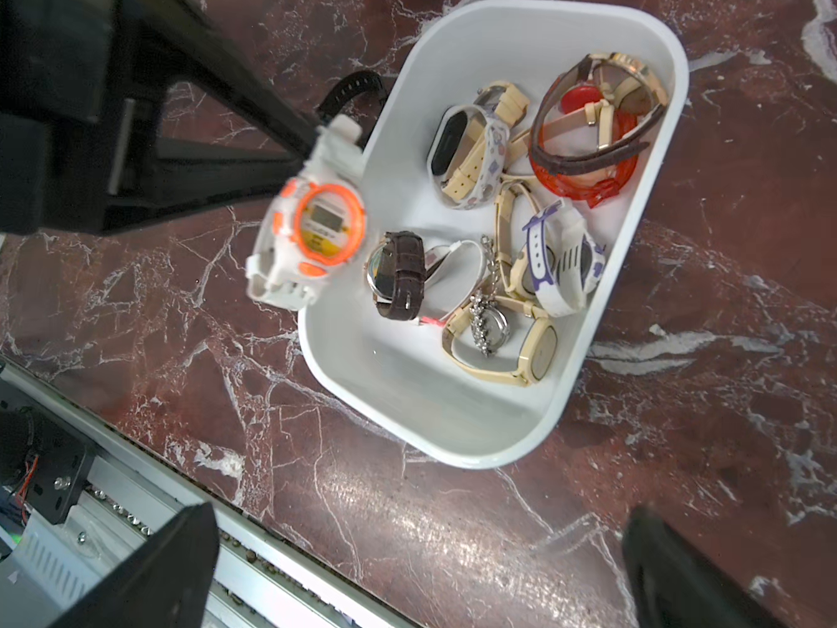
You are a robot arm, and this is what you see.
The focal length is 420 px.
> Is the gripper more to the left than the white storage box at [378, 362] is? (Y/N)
N
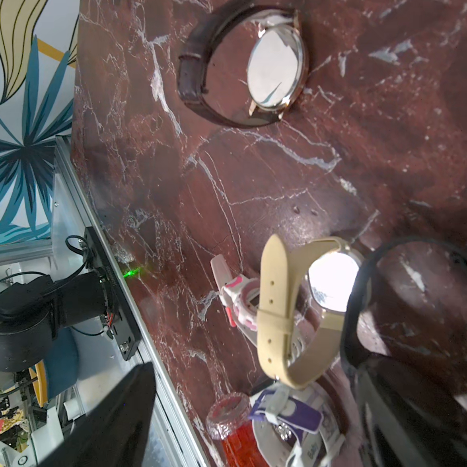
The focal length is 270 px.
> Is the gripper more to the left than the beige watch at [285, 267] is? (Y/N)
Y
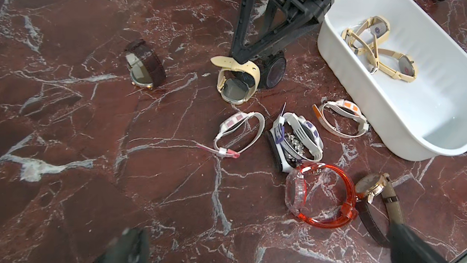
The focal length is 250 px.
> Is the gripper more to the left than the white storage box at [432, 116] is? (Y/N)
Y
